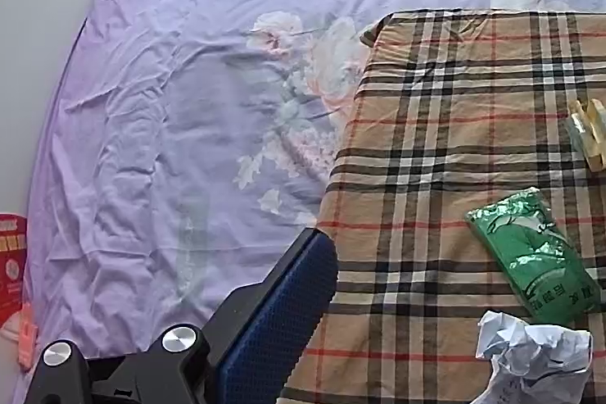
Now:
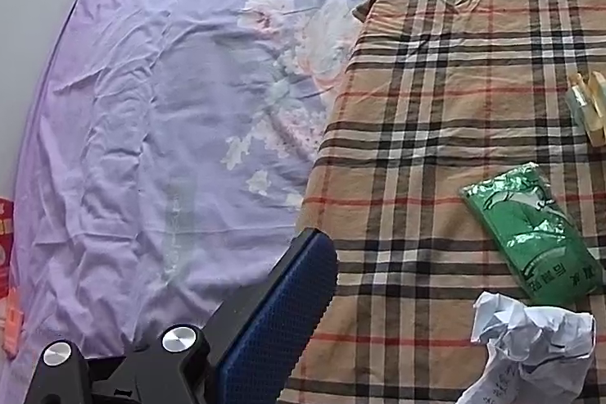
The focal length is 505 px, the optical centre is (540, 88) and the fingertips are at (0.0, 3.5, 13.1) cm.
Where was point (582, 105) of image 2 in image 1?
[581, 132]
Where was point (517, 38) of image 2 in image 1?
[519, 66]
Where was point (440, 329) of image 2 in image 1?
[448, 345]
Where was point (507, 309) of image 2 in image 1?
[509, 327]
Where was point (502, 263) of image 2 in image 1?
[505, 283]
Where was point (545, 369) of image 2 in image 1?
[545, 383]
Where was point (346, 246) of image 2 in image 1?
[358, 267]
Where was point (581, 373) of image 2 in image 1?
[579, 386]
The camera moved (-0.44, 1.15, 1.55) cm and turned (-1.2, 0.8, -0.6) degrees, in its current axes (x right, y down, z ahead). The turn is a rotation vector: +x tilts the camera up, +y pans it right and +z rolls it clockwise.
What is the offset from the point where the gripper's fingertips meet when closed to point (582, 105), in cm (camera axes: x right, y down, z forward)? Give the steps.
Match in image 1: (581, 132)
Lens distortion: small
With the camera's turn undone = (581, 132) rotated by (1.2, -0.8, 0.6) degrees = (573, 122)
Shift in y = 122 - 105 = 17 px
Pixels from centre = 122 - 88 = 34 px
Depth = (focal length * move down - pixels from centre * move ahead) / shift = (505 * 1.15 - 34 * 1.55) / 17 = (580.75 - 52.7) / 17 = 528.05 / 17 = 31.1 cm
Right of the camera = (x - centre x) * depth / focal length = (582 - 540) * 31.1 / 505 = 2.6 cm
Down from the camera = (y - centre y) * depth / focal length = (105 - 88) * 31.1 / 505 = 1.0 cm
From the fingertips = (right, down, depth) - fingertips = (2.6, 1.0, 31.1) - (0.0, 3.5, 13.1) = (2.6, -2.5, 18.0) cm
Would closing now pinch that exact spot? no
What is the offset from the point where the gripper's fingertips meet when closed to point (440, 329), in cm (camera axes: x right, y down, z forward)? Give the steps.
Match in image 1: (448, 345)
Lens distortion: too large to triangulate
Estimated depth ~ 24.1 cm
Right of the camera ~ -5.2 cm
Down from the camera ~ 12.7 cm
From the fingertips = (right, down, depth) - fingertips = (-5.2, 12.7, 24.1) - (0.0, 3.5, 13.1) = (-5.2, 9.2, 11.0) cm
Would closing now pinch that exact spot? no
